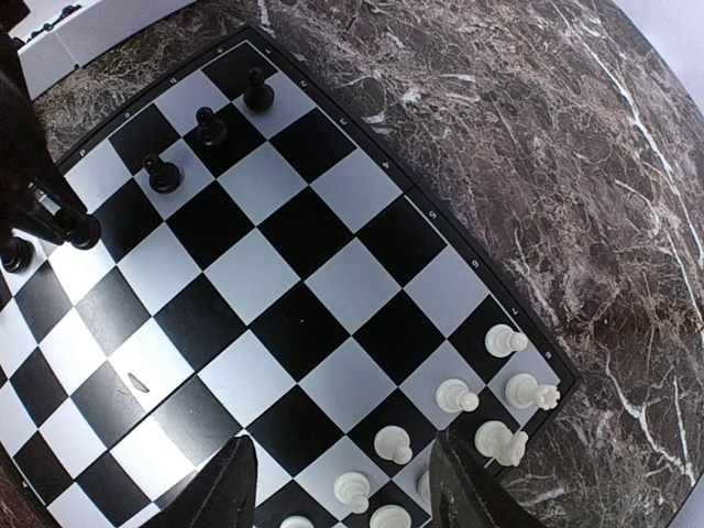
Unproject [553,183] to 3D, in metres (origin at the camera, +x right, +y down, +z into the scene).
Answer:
(0.134, -0.052, 0.209)

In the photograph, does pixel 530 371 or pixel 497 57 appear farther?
pixel 497 57

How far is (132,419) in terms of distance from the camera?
145 mm

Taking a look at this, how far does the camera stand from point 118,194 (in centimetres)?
16.3

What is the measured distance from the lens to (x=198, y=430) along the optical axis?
5.84 inches

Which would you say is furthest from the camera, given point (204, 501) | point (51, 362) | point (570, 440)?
point (570, 440)

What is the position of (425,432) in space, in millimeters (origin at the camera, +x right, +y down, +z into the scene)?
(38, 77, 158)

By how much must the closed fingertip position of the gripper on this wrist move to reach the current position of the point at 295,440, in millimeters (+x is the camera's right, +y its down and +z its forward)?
(-21, 25, 59)

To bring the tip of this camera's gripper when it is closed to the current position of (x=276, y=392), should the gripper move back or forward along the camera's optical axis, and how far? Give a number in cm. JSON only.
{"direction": "forward", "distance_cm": 6.2}

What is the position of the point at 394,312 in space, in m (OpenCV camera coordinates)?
(0.024, 0.021, 0.167)

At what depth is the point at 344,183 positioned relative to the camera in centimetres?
17.6

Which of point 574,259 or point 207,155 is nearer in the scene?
point 207,155

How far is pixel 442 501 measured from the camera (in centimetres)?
8.4

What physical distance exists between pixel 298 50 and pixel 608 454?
32.7cm

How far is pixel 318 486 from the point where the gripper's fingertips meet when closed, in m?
0.074

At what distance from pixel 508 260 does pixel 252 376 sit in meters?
0.147

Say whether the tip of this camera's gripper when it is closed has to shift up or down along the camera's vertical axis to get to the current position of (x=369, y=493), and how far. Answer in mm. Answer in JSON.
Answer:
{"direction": "down", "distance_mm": 53}

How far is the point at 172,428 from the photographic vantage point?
14.7 centimetres

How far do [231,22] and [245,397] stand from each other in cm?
22.6

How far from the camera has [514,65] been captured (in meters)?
0.224

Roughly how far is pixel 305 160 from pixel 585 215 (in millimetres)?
179

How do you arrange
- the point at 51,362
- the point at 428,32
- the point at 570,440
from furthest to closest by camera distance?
the point at 428,32 > the point at 570,440 > the point at 51,362

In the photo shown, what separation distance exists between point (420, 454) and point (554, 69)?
277 mm

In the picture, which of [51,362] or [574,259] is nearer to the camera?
[51,362]

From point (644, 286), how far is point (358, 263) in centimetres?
20.8

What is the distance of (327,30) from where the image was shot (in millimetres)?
212

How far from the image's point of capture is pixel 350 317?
16.5cm
